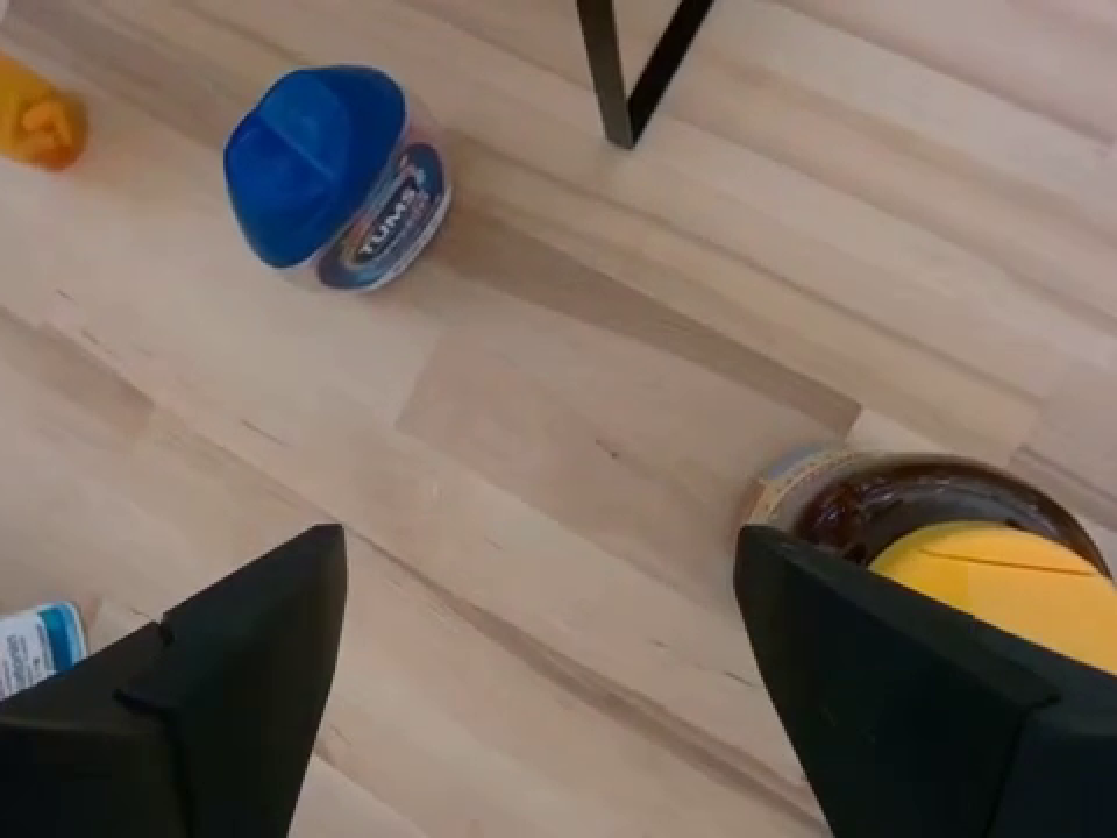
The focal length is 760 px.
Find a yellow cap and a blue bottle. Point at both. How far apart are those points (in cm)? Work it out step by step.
Yellow cap: pixel (1004, 573), depth ≈ 14.2 cm
Blue bottle: pixel (336, 175), depth ≈ 22.7 cm
Difference across the image ≈ 17.6 cm
Depth difference = 22.7 − 14.2 = 8.5 cm
Total distance = √(difference across the image² + depth difference²) = √(17.6² + 8.5²) = 19.5 cm
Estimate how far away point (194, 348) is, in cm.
33.4
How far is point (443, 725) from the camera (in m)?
0.31
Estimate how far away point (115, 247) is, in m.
0.34
